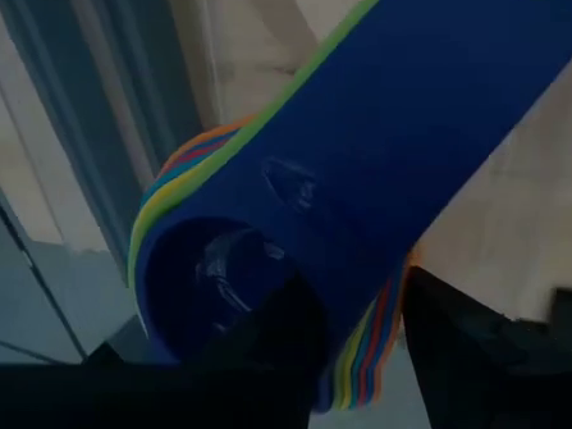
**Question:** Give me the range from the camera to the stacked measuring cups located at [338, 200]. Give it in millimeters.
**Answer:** 82 mm

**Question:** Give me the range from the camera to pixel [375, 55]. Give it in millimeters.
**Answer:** 76 mm

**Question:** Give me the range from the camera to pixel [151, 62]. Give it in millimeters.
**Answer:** 178 mm

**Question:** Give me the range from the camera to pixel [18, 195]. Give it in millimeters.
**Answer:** 315 mm

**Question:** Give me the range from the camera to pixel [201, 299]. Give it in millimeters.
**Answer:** 116 mm

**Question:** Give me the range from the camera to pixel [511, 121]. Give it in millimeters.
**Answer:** 73 mm

